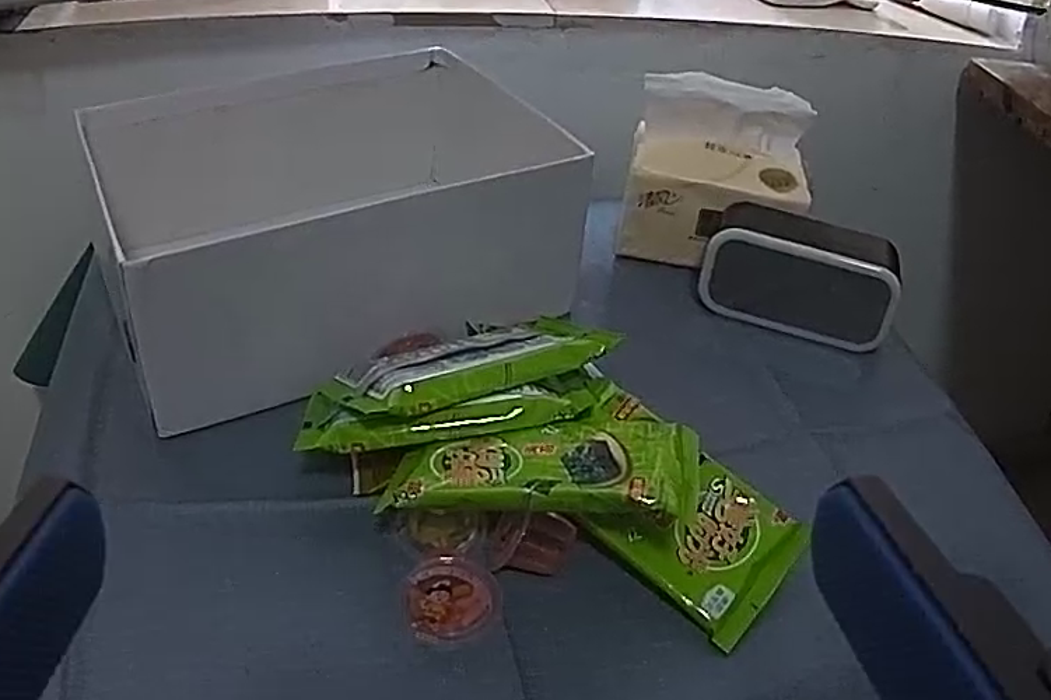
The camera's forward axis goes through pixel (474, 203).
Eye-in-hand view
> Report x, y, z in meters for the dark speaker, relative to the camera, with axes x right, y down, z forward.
(0.221, 0.027, 0.548)
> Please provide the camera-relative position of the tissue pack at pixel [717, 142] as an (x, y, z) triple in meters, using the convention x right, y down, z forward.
(0.186, -0.068, 0.615)
